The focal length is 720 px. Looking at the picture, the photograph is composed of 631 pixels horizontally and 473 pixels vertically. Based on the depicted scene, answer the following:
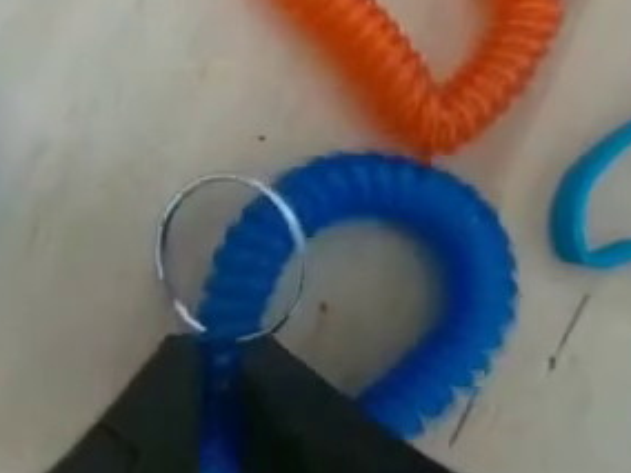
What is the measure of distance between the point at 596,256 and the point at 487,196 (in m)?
0.019

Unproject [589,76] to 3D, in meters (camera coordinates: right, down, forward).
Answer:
(0.043, -0.026, 0.126)

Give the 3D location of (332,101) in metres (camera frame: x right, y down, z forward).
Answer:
(0.002, -0.021, 0.113)

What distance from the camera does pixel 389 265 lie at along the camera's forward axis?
0.383 feet

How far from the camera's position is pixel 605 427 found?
0.128m

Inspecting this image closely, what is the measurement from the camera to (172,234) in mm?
106

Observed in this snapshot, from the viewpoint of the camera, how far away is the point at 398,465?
0.227ft

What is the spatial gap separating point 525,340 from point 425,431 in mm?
22

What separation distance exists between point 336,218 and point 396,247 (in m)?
0.013

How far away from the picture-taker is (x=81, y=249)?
0.335 ft

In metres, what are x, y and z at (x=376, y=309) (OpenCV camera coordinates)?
(0.009, 0.011, 0.116)

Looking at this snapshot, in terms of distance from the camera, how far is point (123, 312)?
104mm

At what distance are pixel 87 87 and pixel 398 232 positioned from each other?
2.08 inches

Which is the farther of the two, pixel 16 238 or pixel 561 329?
pixel 561 329

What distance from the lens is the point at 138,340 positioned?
10.5cm

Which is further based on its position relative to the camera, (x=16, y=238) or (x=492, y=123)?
(x=492, y=123)

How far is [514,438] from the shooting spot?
0.406 feet

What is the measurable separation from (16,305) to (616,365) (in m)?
0.096

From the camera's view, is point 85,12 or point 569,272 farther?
point 569,272

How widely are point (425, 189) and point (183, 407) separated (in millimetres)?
52

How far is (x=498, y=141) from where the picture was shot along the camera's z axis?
122 millimetres
